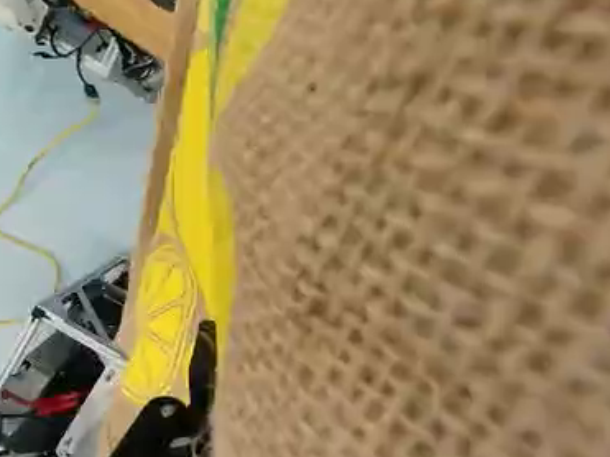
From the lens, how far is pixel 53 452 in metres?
0.749

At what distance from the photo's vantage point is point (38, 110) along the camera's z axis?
3.592 feet

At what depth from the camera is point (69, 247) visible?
1168mm

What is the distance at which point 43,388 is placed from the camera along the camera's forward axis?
77.4 centimetres

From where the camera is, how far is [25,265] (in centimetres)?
115.8
